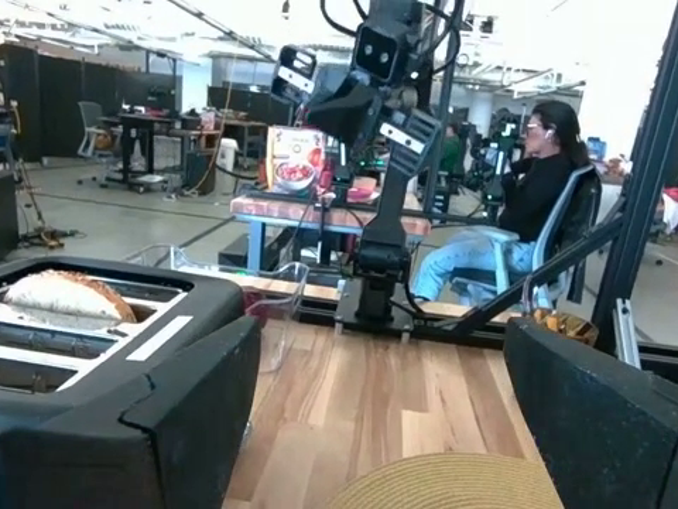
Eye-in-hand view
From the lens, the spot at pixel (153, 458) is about 0.058 meters away.
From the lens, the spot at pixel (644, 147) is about 0.638 meters away.
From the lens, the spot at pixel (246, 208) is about 1.877 meters away.
